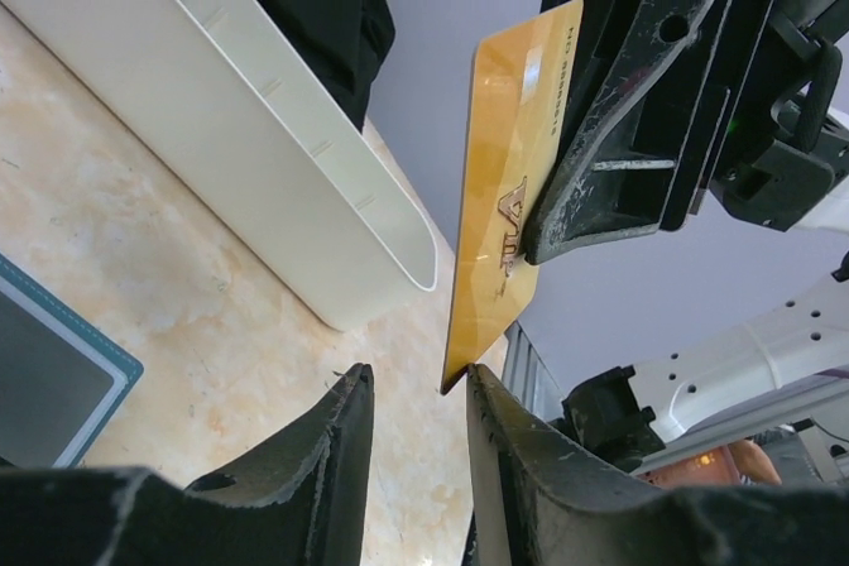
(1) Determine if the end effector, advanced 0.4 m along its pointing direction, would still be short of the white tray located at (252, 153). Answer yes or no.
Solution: no
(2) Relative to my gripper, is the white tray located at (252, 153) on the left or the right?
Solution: left
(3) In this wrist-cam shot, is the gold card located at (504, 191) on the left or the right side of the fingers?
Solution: right
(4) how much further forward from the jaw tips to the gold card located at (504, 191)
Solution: approx. 0.015 m
